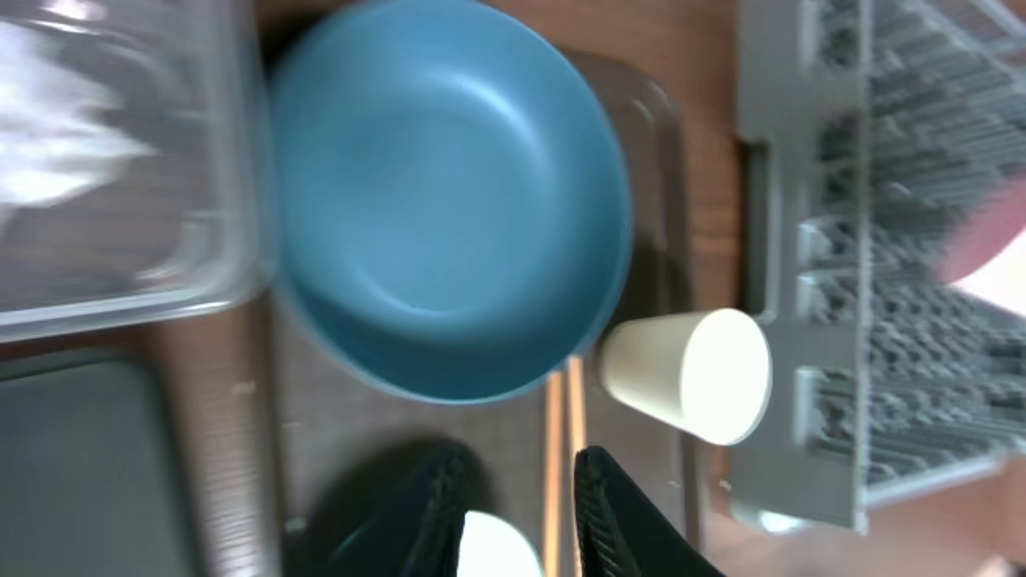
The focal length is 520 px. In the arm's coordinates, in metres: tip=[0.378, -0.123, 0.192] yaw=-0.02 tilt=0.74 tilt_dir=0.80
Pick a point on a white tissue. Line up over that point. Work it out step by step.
White tissue: at (66, 154)
Where the gripper would land: (307, 373)
Error right in the image ≈ -0.097 m
Error up in the image ≈ 0.093 m
Image right, in the arm's axes = (cos(yaw), sin(yaw)) = (cos(-0.02), sin(-0.02)) = (1.000, -0.020)
Image up, in the arm's axes = (-sin(yaw), cos(yaw)) = (0.020, 1.000)
Move = error right * image right + error up * image up = -0.097 * (1.000, -0.020) + 0.093 * (0.020, 1.000) = (-0.095, 0.095) m
New position = tip + move = (0.378, -0.123) + (-0.095, 0.095) = (0.283, -0.028) m
Length of the move = sqrt((-0.095)^2 + 0.095^2) = 0.134 m
Lined up before moving (within 0.02 m)? 0.134 >= 0.02, so no
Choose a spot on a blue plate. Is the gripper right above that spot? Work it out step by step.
Blue plate: at (454, 207)
Where the gripper would land: (307, 373)
Error right in the image ≈ 0.079 m
Error up in the image ≈ 0.094 m
Image right, in the arm's axes = (cos(yaw), sin(yaw)) = (cos(-0.02), sin(-0.02)) = (1.000, -0.020)
Image up, in the arm's axes = (-sin(yaw), cos(yaw)) = (0.020, 1.000)
Move = error right * image right + error up * image up = 0.079 * (1.000, -0.020) + 0.094 * (0.020, 1.000) = (0.081, 0.092) m
New position = tip + move = (0.378, -0.123) + (0.081, 0.092) = (0.459, -0.031) m
Length of the move = sqrt(0.081^2 + 0.092^2) = 0.123 m
Lined up (within 0.02 m)? 0.123 >= 0.02, so no
